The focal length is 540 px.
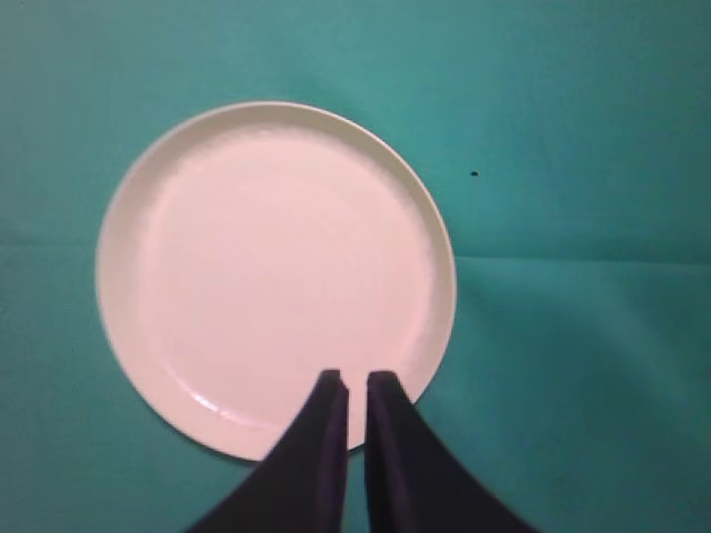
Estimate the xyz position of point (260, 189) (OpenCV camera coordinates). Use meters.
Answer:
(-0.058, -0.034, 0.324)

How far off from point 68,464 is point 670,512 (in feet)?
1.220

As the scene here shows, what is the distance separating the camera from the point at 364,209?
32.1 cm

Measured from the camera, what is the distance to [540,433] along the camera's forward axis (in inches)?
13.05

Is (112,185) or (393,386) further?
(112,185)

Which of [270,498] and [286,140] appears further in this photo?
[286,140]

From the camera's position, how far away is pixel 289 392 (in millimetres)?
333

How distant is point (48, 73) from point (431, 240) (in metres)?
0.246

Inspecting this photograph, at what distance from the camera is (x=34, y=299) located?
0.339 metres

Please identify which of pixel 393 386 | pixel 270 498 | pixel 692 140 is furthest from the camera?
pixel 692 140

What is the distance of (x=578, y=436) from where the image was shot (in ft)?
1.084

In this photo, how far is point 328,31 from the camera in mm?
314

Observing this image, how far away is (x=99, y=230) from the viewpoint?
33.4 centimetres

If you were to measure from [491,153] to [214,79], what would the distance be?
16.7 centimetres

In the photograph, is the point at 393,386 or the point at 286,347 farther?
the point at 286,347

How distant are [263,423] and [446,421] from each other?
111 mm

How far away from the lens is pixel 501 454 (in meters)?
0.334

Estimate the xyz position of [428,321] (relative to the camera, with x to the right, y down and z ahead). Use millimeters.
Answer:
(41, 44, 319)

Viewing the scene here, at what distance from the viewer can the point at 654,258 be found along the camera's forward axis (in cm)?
31.8

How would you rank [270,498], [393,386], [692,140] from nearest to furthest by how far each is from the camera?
[270,498] → [393,386] → [692,140]

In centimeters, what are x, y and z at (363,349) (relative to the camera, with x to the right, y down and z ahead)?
(0.4, 6.2, 32.8)

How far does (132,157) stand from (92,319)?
103 mm

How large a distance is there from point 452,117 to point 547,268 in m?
0.105
